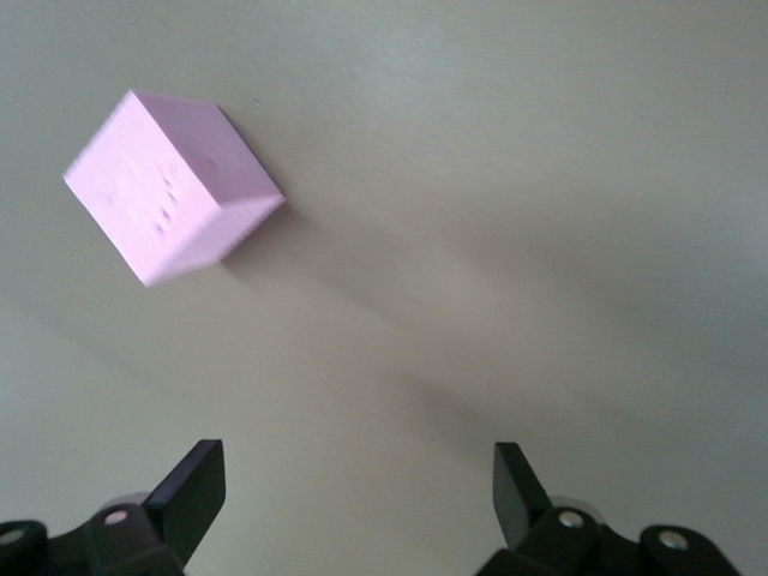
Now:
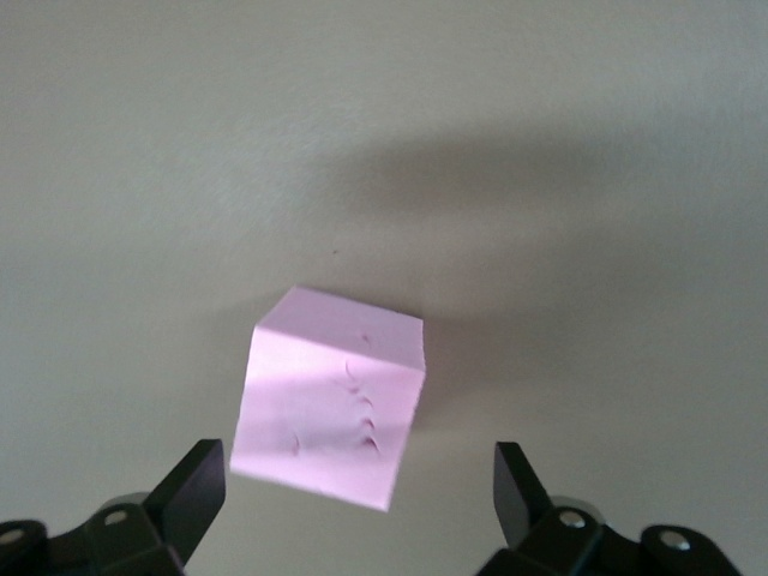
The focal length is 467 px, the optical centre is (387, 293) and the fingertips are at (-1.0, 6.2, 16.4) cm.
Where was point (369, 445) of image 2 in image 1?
[158, 231]
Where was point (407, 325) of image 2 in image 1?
[260, 185]
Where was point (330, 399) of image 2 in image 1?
[150, 179]
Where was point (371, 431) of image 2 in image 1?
[165, 223]
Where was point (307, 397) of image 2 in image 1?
[137, 166]
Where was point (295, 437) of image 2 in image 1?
[115, 189]
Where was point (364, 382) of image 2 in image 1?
[177, 183]
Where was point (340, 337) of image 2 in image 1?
[191, 147]
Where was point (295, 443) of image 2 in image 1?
[112, 193]
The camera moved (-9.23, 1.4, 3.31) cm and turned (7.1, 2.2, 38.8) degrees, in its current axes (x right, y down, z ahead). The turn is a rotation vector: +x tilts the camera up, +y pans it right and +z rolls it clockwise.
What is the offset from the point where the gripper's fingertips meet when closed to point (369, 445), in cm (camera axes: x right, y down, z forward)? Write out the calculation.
In image 1: (158, 231)
Lens distortion: small
With the camera's turn undone = (158, 231) rotated by (-7.1, -2.2, -38.8) degrees = (165, 452)
Parallax in x = 165 - 369 = -204 px
Pixels from centre = 165 - 387 = -222 px
Depth = (focal length * move right - pixels from centre * move ahead) / parallax = (467 * (-9.23) - (-222) * 3.31) / (-204) = (-4310.41 - (-734.82)) / (-204) = -3575.59 / (-204) = 17.5 cm
Right of the camera = (x - centre x) * depth / focal length = (369 - 387) * 17.5 / 467 = -0.7 cm
Down from the camera = (y - centre y) * depth / focal length = (445 - 293) * 17.5 / 467 = 5.7 cm
Offset = (right, down, depth) - fingertips = (-0.7, 5.7, 17.5) - (-1.0, 6.2, 16.4) = (0.3, -0.5, 1.1) cm
Would closing now pinch that exact spot? maybe
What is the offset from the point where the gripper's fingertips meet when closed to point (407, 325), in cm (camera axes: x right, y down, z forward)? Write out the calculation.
In image 1: (260, 185)
Lens distortion: small
With the camera's turn undone = (260, 185) rotated by (-7.1, -2.2, -38.8) degrees = (222, 348)
Parallax in x = 222 - 407 = -185 px
Pixels from centre = 222 - 387 = -165 px
Depth = (focal length * move right - pixels from centre * move ahead) / parallax = (467 * (-9.23) - (-165) * 3.31) / (-185) = (-4310.41 - (-546.15)) / (-185) = -3764.26 / (-185) = 20.3 cm
Right of the camera = (x - centre x) * depth / focal length = (407 - 387) * 20.3 / 467 = 0.9 cm
Down from the camera = (y - centre y) * depth / focal length = (325 - 293) * 20.3 / 467 = 1.4 cm
Offset = (right, down, depth) - fingertips = (0.9, 1.4, 20.3) - (-1.0, 6.2, 16.4) = (1.9, -4.8, 3.9) cm
Would closing now pinch that exact spot? no
